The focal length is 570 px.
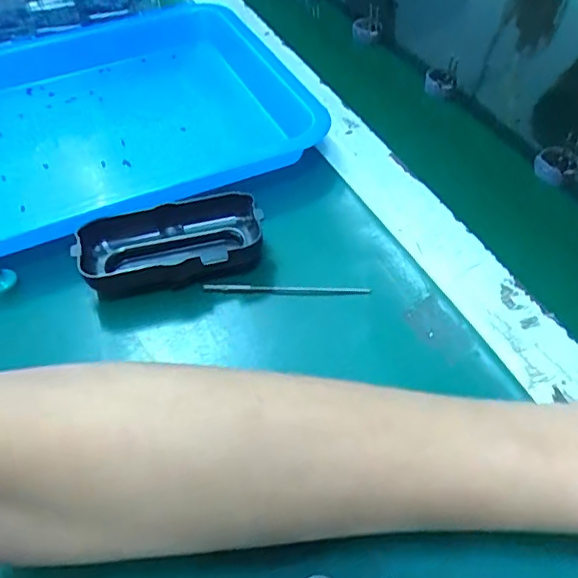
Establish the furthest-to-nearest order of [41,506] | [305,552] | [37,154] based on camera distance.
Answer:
[37,154] > [305,552] > [41,506]

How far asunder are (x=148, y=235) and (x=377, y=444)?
0.228 m

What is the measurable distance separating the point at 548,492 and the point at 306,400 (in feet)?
0.281

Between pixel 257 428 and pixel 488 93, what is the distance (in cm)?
132.3

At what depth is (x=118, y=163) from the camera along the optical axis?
437mm

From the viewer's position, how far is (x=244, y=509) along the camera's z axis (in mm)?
187

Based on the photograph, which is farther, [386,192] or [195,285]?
[386,192]

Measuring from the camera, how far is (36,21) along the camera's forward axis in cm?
55.2

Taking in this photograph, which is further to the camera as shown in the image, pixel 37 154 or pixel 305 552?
pixel 37 154

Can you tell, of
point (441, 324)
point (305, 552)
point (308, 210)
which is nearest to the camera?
point (305, 552)

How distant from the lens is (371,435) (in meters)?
0.192

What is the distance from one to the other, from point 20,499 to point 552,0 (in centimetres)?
126.3

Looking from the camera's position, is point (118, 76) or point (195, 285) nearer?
point (195, 285)

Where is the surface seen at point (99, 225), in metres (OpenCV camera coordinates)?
(-0.117, -0.039, 0.355)

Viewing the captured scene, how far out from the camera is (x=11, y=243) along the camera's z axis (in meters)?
0.355

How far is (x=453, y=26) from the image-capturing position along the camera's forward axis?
1.243 m

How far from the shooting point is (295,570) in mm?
232

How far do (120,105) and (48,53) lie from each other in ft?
0.308

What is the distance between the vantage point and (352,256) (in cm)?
35.5

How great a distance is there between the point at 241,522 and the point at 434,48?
1296 mm

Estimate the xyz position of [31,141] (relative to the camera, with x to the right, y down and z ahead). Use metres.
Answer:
(-0.201, -0.115, 0.449)

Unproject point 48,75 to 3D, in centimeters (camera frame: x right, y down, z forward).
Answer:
(-22.0, -19.5, 52.4)

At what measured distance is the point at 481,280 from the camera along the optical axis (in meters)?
0.340
